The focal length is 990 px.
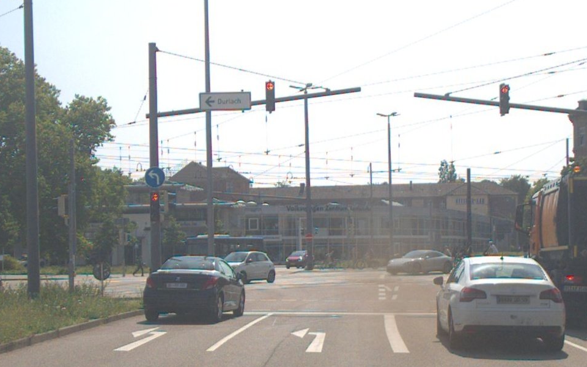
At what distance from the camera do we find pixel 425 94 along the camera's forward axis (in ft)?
96.3

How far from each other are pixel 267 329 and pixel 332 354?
458cm

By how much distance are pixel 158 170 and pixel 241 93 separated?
3211 mm

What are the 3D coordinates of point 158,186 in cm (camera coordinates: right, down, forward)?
(-393, 10, 2875)

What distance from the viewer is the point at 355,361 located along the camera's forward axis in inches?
544

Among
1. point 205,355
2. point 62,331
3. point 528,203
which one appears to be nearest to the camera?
point 205,355

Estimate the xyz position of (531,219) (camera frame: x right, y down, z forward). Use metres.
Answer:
(6.11, 0.89, 25.43)

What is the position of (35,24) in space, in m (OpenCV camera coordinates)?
(-5.94, -3.49, 22.95)

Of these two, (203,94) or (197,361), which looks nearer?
(197,361)

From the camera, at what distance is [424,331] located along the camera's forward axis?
62.3 ft

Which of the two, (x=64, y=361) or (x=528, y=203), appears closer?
(x=64, y=361)

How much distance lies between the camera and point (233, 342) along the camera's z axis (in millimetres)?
16576

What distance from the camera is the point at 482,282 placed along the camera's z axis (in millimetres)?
15370

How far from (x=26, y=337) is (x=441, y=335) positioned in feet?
24.7

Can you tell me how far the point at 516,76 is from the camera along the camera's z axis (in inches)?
1167

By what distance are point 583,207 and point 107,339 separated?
1043 cm

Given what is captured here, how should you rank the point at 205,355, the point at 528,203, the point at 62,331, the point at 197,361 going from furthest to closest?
the point at 528,203, the point at 62,331, the point at 205,355, the point at 197,361

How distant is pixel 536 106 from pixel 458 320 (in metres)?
15.3

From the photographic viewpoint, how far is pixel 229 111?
2923cm

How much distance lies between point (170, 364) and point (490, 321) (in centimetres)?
512

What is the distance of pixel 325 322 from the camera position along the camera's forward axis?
2152 cm

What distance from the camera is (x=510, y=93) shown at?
1150 inches
